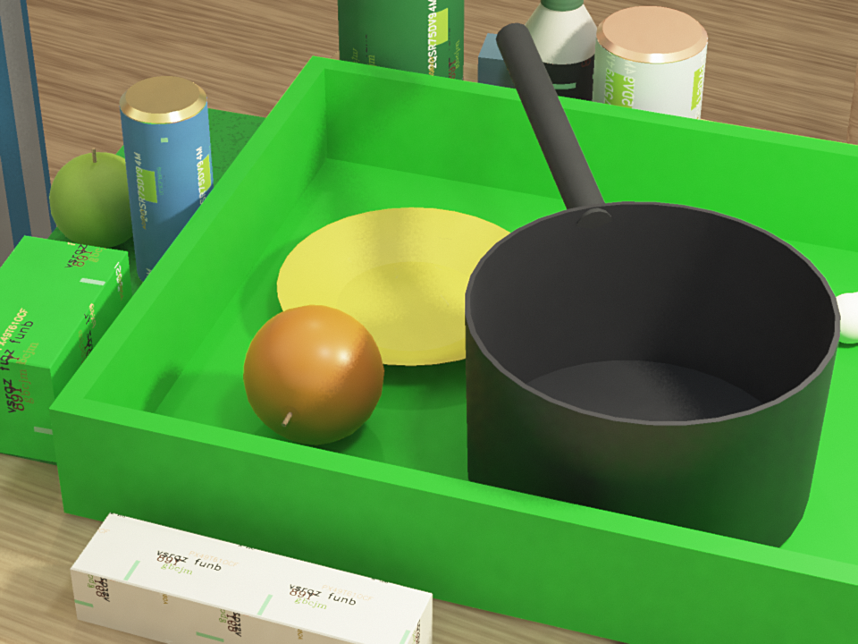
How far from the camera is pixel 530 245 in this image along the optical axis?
3.742 ft

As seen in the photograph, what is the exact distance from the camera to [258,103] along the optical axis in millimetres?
3059

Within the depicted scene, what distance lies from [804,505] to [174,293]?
38.3 centimetres

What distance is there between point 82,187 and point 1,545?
0.279 m

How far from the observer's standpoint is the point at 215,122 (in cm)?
145.5

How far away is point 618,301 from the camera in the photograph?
1190mm

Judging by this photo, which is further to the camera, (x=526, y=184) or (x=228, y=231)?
(x=526, y=184)

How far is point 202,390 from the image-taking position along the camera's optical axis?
1204 mm

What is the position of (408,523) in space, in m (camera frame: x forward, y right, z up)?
(1.042, -0.010, -0.104)

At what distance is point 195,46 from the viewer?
319.8 centimetres

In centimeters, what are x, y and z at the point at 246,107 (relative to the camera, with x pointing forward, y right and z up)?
(304.9, -27.7, 32.4)

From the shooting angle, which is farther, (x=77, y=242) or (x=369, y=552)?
(x=77, y=242)

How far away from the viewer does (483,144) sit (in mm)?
1363

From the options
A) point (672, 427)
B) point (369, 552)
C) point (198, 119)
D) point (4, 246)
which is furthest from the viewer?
point (4, 246)

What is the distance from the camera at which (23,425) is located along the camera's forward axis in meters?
1.144

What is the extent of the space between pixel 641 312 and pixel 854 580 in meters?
0.269

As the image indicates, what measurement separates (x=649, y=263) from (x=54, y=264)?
350mm
